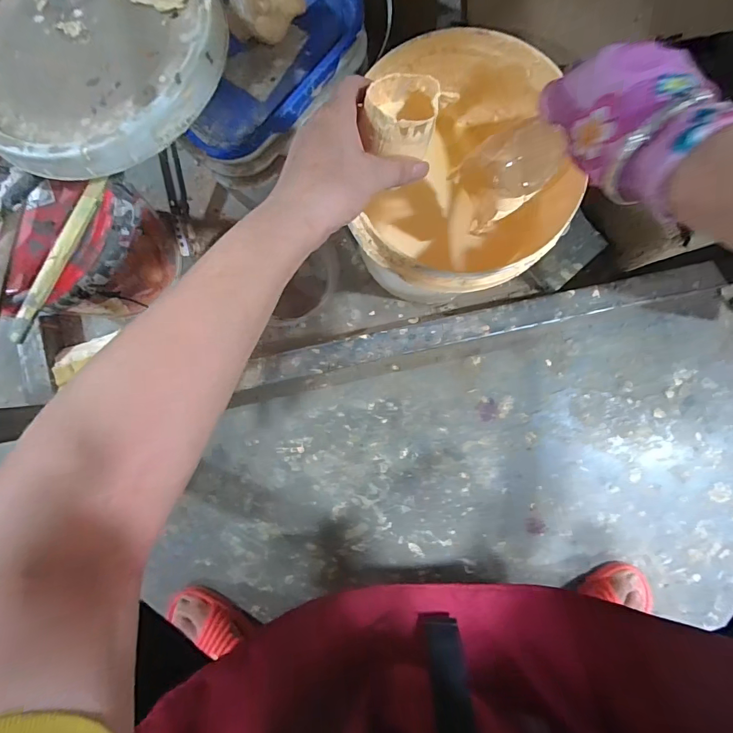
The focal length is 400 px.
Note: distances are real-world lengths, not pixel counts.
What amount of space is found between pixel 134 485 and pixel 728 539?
2.489 ft

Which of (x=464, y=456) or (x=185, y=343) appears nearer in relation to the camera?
(x=185, y=343)

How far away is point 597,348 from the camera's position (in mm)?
563

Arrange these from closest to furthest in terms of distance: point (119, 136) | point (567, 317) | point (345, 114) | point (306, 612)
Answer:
point (345, 114) < point (119, 136) < point (306, 612) < point (567, 317)

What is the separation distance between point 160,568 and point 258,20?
0.649 m

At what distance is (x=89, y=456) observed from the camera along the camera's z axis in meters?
0.163

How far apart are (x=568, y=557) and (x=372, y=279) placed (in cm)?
46.7

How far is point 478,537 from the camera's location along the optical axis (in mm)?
564

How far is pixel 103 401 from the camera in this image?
171 millimetres

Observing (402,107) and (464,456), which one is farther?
(464,456)

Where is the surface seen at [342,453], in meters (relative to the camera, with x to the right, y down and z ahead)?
(-0.033, 0.121, 0.560)

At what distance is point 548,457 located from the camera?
56.9 centimetres

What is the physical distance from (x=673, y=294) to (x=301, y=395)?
52.3 cm

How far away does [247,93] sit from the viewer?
14.54 inches

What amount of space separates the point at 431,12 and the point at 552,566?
774 millimetres

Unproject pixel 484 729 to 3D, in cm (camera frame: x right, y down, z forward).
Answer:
(8.9, 27.5, 30.6)

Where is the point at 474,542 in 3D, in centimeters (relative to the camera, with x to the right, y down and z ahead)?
(15.1, 24.5, 56.3)

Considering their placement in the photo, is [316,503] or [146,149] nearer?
[146,149]

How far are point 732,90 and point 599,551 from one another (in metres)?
0.569

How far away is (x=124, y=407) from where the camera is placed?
17.4cm

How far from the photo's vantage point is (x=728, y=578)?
56.7 centimetres

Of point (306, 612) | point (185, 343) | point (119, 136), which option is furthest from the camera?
point (306, 612)

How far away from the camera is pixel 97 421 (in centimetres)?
16.8
